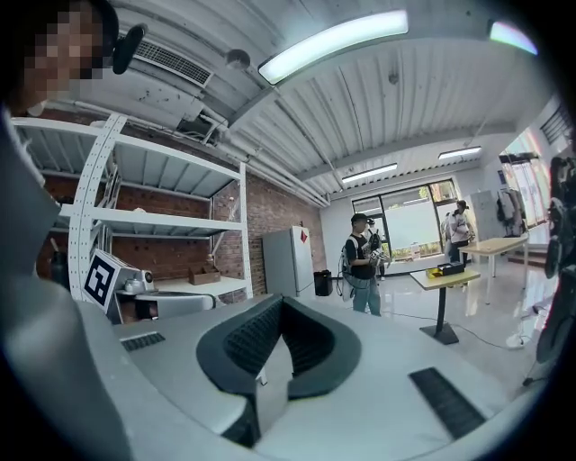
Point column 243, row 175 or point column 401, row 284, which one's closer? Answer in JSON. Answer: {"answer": "point column 243, row 175"}
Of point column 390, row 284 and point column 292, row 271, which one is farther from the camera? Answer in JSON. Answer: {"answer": "point column 390, row 284"}
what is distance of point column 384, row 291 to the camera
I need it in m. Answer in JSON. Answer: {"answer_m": 2.37}
